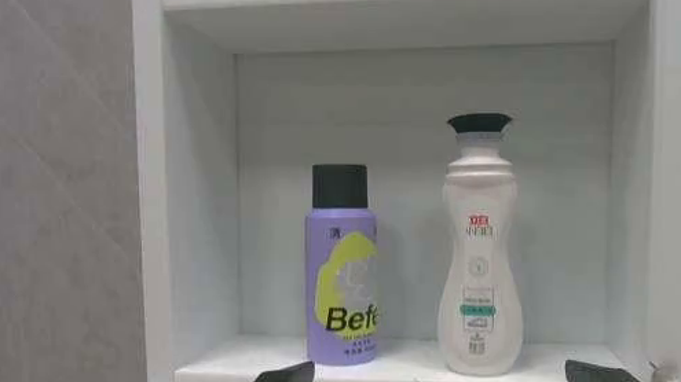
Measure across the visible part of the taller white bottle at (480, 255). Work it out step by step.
Real size: about 14.6 cm
Opposite edges: (480, 113), (480, 375)
Apparent size = 375 - 113 = 262 px
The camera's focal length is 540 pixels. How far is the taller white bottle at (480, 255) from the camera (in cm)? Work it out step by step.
Distance from the camera = focal length * real size / apparent size = 540 * 14.6 / 262 = 30.1 cm
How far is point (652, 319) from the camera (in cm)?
26.2
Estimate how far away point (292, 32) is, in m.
0.340
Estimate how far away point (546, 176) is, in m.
0.373
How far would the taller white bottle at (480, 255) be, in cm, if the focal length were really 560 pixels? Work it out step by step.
Distance from the camera = focal length * real size / apparent size = 560 * 14.6 / 262 = 31.2 cm
